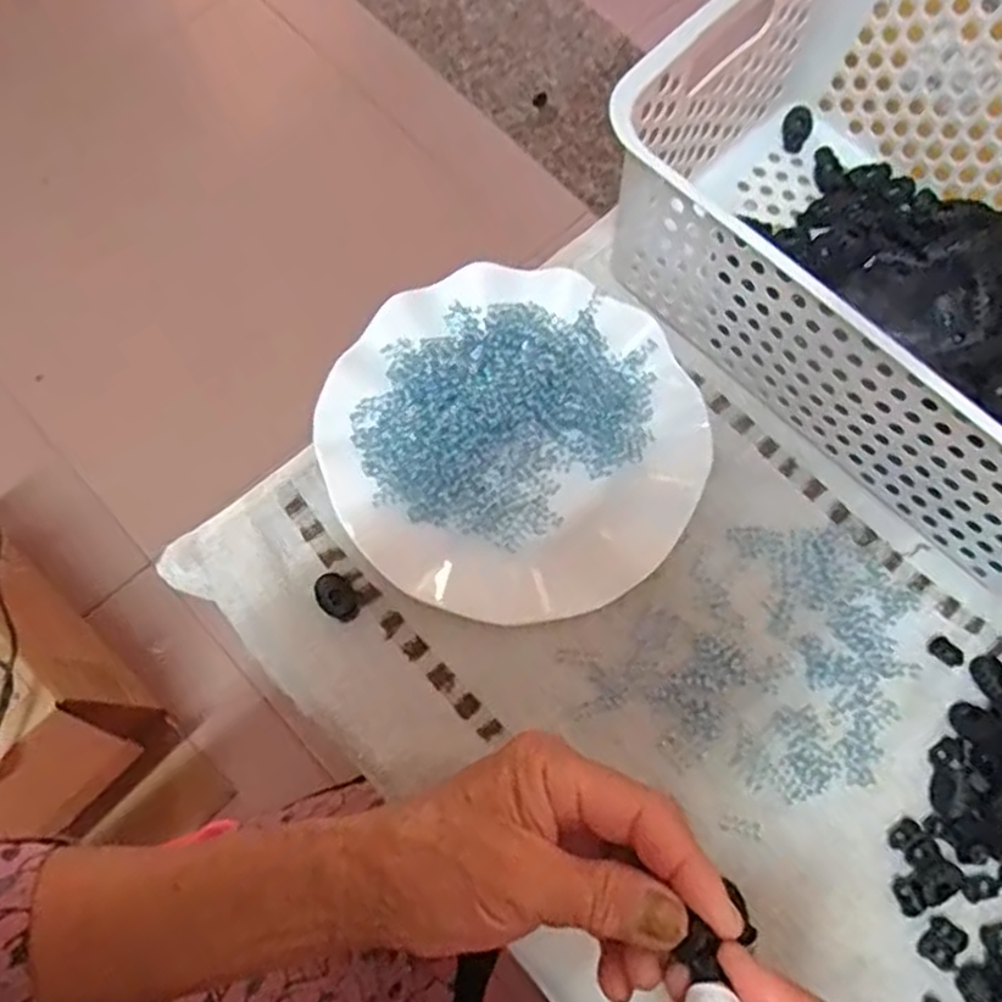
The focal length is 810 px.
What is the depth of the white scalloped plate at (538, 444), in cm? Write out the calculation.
Edge pixels: (313, 448), (714, 448)
Real span ~ 20.0 cm
Span in the image = 714 - 313 = 401 px
Distance from the camera = focal length * real span / span in the image = 810 * 20.0 / 401 = 40.4 cm
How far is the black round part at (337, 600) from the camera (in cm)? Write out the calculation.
Edge pixels: (336, 572), (337, 620)
Real span ~ 2.3 cm
Span in the image = sqrt((337 - 336)**2 + (620 - 572)**2) = 48 px
Distance from the camera = focal length * real span / span in the image = 810 * 2.3 / 48 = 38.8 cm
